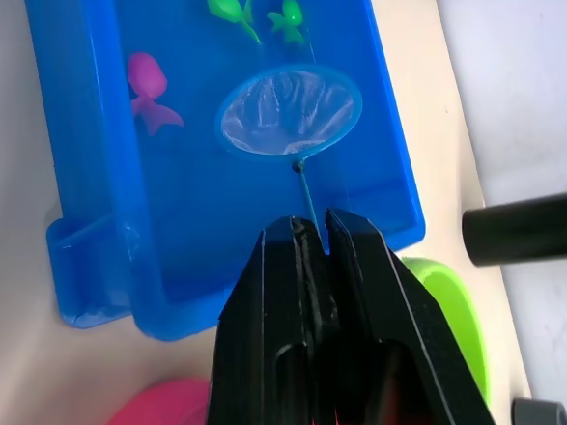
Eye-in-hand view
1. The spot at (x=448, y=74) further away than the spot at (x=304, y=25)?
yep
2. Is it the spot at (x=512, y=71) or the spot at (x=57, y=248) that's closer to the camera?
spot at (x=57, y=248)
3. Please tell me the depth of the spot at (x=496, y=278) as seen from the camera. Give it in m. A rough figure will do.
0.53
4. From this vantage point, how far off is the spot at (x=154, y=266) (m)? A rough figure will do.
0.11
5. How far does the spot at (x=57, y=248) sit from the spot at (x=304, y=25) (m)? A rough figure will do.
0.21
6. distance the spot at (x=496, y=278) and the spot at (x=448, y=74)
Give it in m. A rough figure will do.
0.30
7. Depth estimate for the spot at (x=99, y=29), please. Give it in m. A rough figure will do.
0.11
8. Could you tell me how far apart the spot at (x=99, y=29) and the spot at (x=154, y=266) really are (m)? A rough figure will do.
0.07
